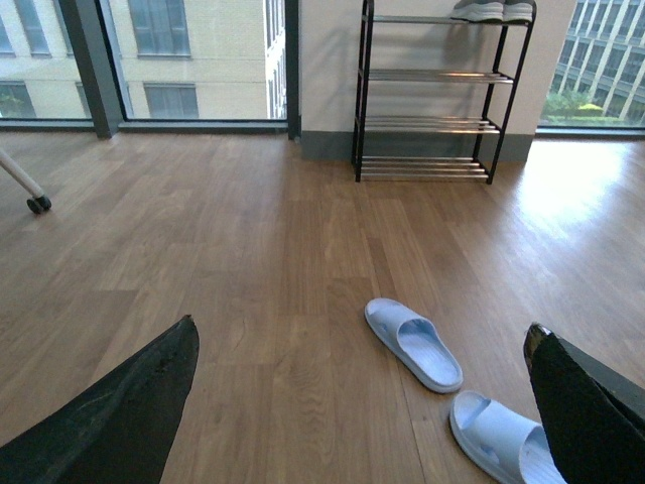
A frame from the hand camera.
Comparing the spot at pixel (116, 148) with the spot at pixel (441, 225), the nearer to the camera is the spot at pixel (441, 225).
Of the two, the spot at pixel (475, 195) and the spot at pixel (428, 233), the one nearest the camera is the spot at pixel (428, 233).
Comparing the spot at pixel (136, 313) and the spot at pixel (431, 16), the more distant object is the spot at pixel (431, 16).
The spot at pixel (209, 243) sits 1.05 m from the camera.
